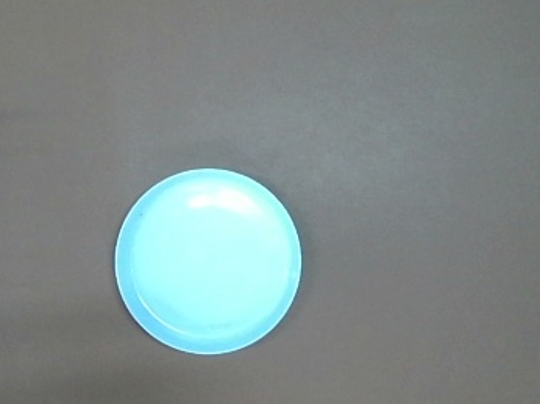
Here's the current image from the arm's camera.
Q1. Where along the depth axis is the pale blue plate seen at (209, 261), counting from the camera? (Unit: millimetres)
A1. approximately 614 mm

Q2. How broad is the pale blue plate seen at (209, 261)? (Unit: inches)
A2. approximately 7.4 in

